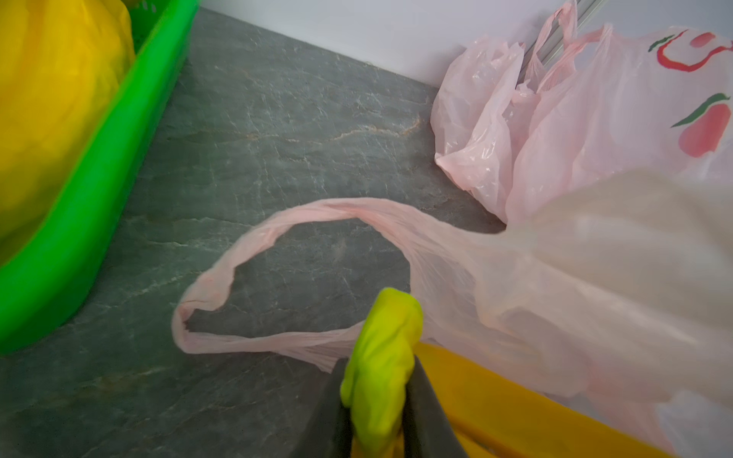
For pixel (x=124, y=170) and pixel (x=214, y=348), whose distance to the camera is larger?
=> pixel (x=214, y=348)
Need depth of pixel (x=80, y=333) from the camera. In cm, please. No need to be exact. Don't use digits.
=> fifteen centimetres
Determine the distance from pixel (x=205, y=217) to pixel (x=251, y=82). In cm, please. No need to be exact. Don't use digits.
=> eighteen centimetres
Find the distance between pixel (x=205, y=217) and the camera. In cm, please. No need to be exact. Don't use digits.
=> twenty-one centimetres
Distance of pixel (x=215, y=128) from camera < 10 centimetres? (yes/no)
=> no
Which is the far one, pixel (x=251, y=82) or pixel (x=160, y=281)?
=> pixel (x=251, y=82)
